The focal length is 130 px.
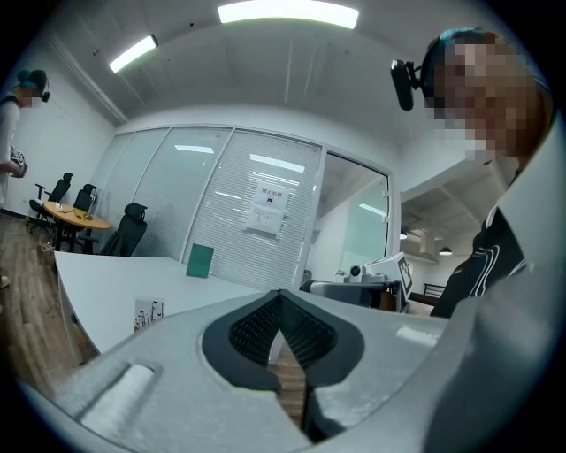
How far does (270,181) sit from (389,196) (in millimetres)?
1496

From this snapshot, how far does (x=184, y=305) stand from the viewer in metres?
0.503

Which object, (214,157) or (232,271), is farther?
(214,157)

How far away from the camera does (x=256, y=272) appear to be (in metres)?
1.153

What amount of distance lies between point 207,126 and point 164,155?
0.716 m

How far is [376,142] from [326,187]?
1084 millimetres

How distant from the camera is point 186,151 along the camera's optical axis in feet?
4.496

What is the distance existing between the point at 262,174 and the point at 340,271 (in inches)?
58.52

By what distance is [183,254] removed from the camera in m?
1.127

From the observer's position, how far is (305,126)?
1.506 m

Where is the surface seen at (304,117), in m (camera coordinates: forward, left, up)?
(1.537, -0.325, 1.479)

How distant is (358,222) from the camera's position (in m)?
1.637

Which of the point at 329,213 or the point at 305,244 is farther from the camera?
the point at 329,213

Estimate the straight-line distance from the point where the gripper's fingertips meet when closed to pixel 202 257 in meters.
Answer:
1.083

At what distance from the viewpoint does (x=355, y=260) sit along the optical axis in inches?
59.56

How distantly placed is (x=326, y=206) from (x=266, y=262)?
110.8cm

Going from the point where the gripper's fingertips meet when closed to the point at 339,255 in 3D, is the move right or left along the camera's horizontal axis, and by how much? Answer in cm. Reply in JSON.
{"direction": "right", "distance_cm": 73.8}

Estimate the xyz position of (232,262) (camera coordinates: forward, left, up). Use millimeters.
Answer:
(1158, 448, -349)

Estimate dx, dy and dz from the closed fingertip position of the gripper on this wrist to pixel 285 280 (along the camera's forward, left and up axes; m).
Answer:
(1.041, -0.029, -0.459)

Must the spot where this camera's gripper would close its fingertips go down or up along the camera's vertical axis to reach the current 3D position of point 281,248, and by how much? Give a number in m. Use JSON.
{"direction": "down", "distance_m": 0.165}

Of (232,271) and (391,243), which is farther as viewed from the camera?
(391,243)

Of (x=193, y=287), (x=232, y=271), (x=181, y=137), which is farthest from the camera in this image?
(x=181, y=137)

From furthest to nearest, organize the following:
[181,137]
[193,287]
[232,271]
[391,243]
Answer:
1. [181,137]
2. [391,243]
3. [232,271]
4. [193,287]

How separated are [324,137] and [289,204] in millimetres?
1045

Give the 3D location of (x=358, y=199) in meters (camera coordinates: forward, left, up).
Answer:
(1.687, -1.075, 0.345)

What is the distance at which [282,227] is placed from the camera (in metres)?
1.244

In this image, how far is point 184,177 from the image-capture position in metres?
1.300
